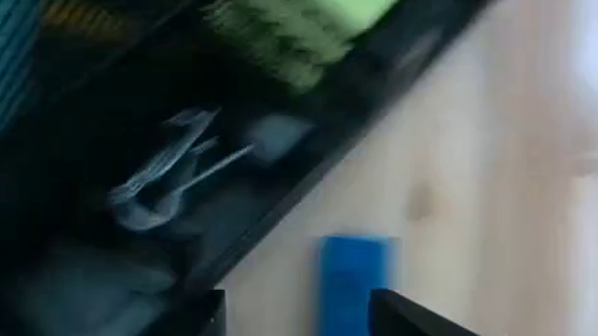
<question>how far do I still have to push forward to be even with the blue eraser at (x=350, y=318)
(Unit: millimetres)</question>
<answer>14 mm from the fingertips.</answer>
<question>Determine the left-right offset of the blue eraser at (x=350, y=318) from the fingertips. (Unit: millimetres)</question>
<answer>Roughly 16 mm right.</answer>
